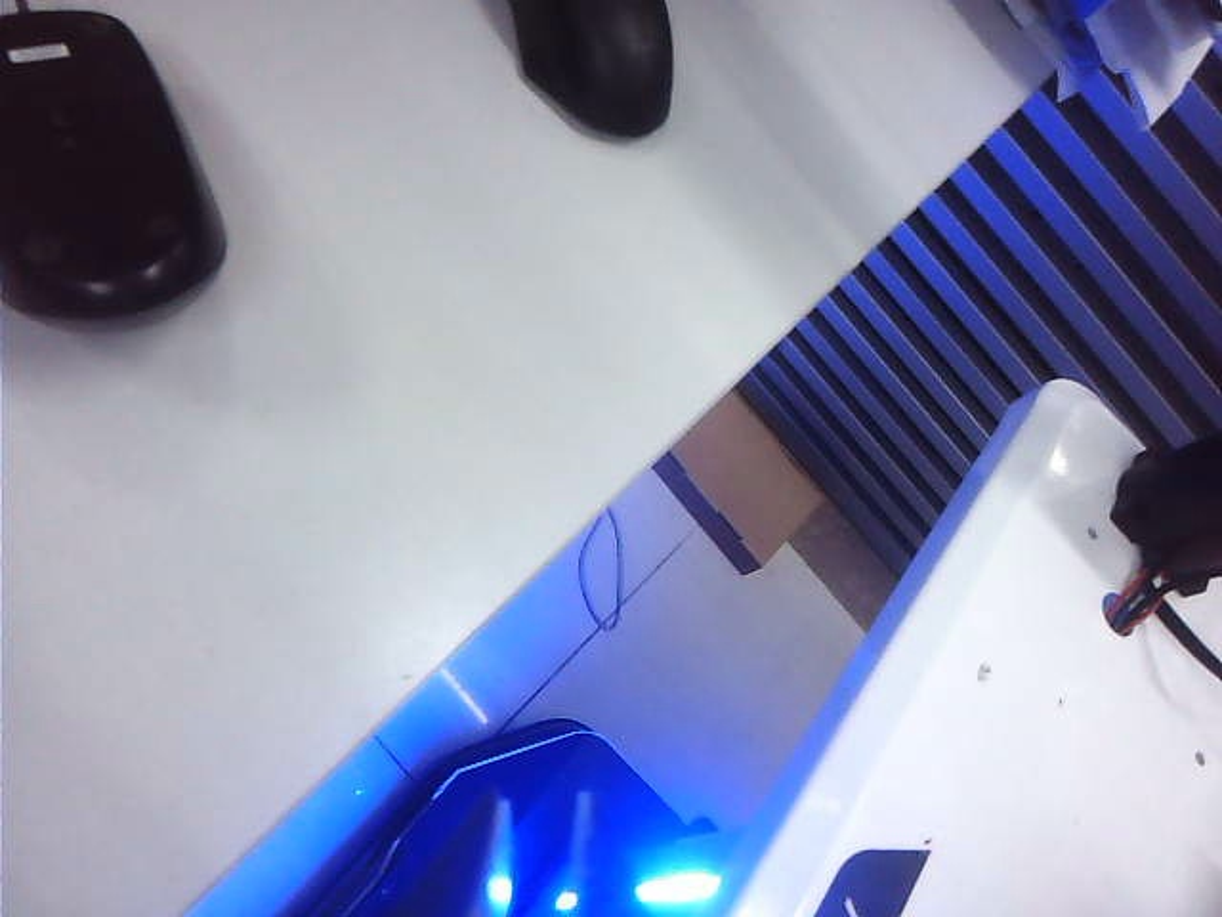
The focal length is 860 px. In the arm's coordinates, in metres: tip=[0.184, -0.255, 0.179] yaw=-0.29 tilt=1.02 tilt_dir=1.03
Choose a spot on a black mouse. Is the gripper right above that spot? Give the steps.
Black mouse: pixel (600, 56)
Where the gripper would land: (350, 853)
Error right in the image ≈ 0.044 m
Error up in the image ≈ 0.279 m
Image right, in the arm's axes = (cos(yaw), sin(yaw)) = (cos(-0.29), sin(-0.29)) = (0.958, -0.286)
Image up, in the arm's axes = (-sin(yaw), cos(yaw)) = (0.286, 0.958)
Move = error right * image right + error up * image up = 0.044 * (0.958, -0.286) + 0.279 * (0.286, 0.958) = (0.122, 0.255) m
Target = tip + move = (0.184, -0.255) + (0.122, 0.255) = (0.306, 0.000) m
Distance to move = sqrt(0.122^2 + 0.255^2) = 0.283 m
Lined up (within 0.02 m)? 0.283 >= 0.02, so no
